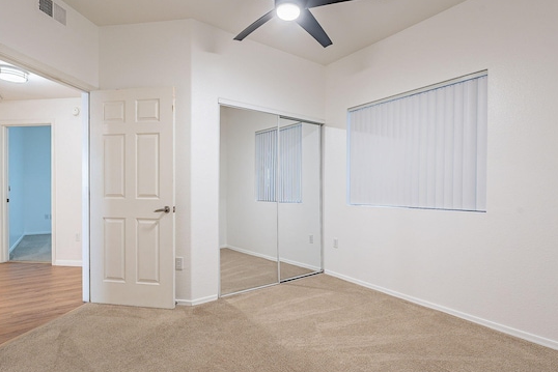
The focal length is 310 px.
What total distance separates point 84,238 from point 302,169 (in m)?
2.61

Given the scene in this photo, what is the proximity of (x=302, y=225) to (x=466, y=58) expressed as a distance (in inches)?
102

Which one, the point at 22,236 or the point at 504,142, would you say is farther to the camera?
the point at 22,236

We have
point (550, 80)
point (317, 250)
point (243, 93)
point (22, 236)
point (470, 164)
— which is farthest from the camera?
point (22, 236)

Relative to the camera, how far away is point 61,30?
9.46ft

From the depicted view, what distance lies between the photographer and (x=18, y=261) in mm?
5099

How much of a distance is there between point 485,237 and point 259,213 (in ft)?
7.81

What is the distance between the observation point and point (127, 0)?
286 cm

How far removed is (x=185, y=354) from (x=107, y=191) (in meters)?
1.84

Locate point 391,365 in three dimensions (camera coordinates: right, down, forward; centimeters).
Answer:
(75, 119, 203)

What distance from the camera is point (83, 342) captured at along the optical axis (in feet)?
7.84

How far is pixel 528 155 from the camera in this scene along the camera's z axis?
2392 mm

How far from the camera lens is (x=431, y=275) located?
302cm

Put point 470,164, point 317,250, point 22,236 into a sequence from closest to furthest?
point 470,164
point 317,250
point 22,236

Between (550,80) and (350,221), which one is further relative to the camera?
(350,221)

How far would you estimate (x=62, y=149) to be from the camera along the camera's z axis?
4.96m

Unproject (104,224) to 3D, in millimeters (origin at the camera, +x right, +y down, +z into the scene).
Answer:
(-1744, 385, 3187)

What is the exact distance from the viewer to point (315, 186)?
4.34 m

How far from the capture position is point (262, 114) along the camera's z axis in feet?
12.6

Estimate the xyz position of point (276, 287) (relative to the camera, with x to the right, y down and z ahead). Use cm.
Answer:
(-3, 121, 372)

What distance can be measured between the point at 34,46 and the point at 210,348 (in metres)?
2.75

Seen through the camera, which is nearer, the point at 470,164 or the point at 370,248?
the point at 470,164

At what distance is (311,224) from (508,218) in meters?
2.30
